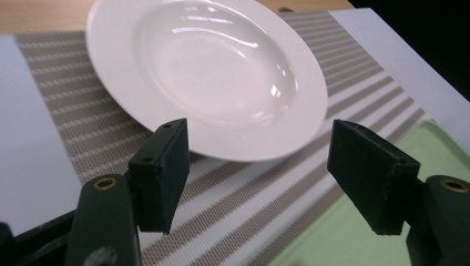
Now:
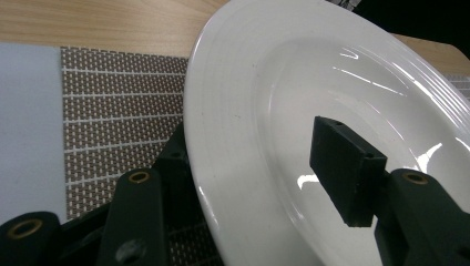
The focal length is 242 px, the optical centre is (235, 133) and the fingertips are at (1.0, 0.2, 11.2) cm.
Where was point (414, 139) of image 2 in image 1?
[255, 54]
